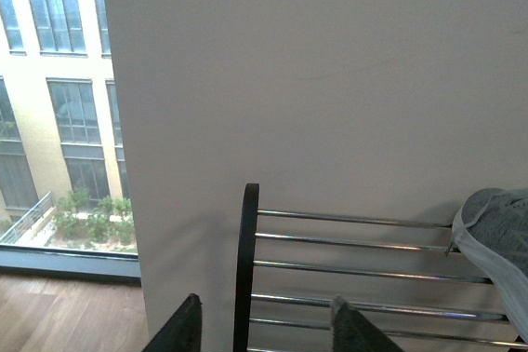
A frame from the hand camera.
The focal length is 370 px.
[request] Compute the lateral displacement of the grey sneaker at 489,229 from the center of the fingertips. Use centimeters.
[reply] Right by 28.3 cm.
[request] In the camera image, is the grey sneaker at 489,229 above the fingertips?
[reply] Yes.
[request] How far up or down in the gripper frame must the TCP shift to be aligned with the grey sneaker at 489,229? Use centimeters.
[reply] Down by 13.8 cm.
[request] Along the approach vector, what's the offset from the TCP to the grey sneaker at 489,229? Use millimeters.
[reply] Approx. 279 mm.
